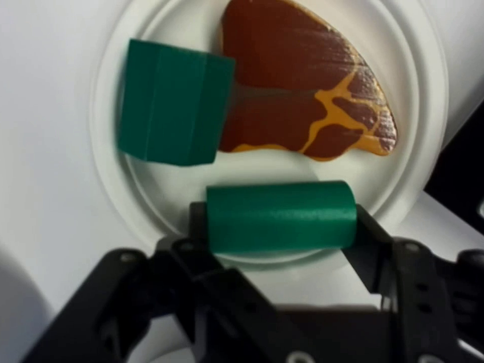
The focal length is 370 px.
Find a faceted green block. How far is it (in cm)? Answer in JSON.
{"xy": [177, 77], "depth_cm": 13.6}
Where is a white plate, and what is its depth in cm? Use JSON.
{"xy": [153, 189], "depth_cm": 16.9}
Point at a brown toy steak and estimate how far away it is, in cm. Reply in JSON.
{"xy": [311, 110], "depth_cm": 16.0}
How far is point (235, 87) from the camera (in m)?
0.157
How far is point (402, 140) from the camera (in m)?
0.175
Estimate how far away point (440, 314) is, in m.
0.085
